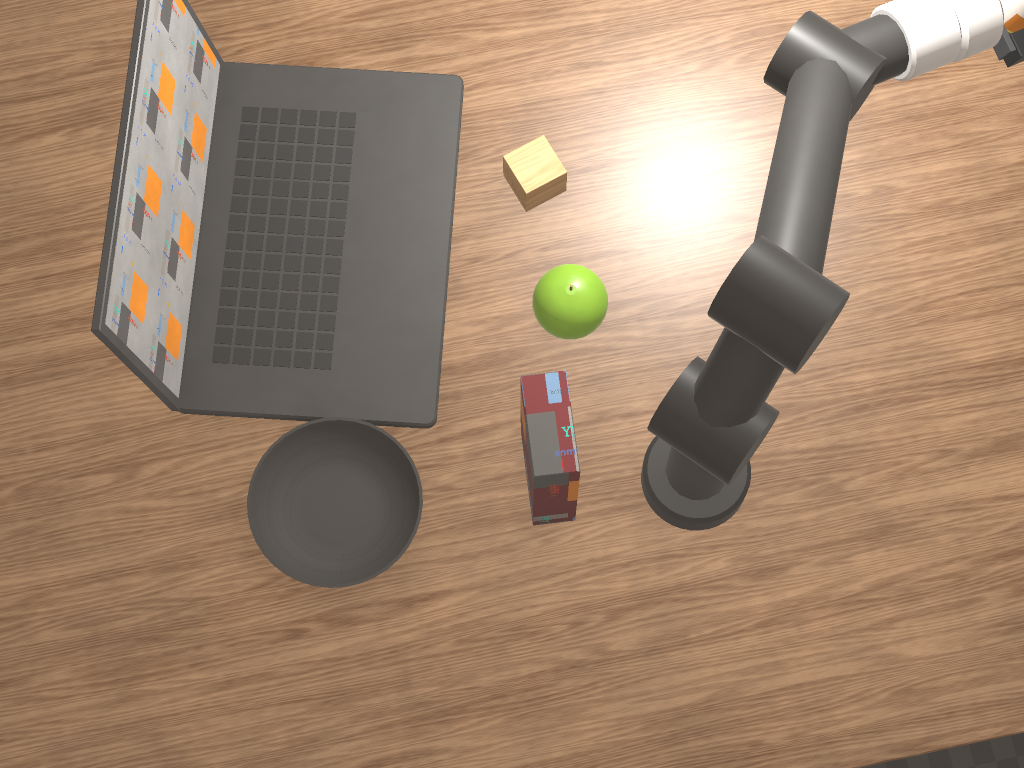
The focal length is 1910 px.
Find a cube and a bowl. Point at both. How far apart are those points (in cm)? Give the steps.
Cube: at (534, 173), depth ≈ 180.1 cm
Bowl: at (334, 502), depth ≈ 174.7 cm
Offset in the image plane ≈ 35.7 cm
Depth offset = 180.1 − 174.7 = 5.4 cm
Total distance = √(offset in the image plane² + depth offset²) = √(35.7² + 5.4²) = 36.1 cm
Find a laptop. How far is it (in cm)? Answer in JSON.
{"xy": [278, 232], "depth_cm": 181.9}
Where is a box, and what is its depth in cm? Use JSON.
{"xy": [549, 447], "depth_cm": 158.7}
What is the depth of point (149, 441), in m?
1.770
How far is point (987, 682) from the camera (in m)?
1.697
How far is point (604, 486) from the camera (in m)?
1.754
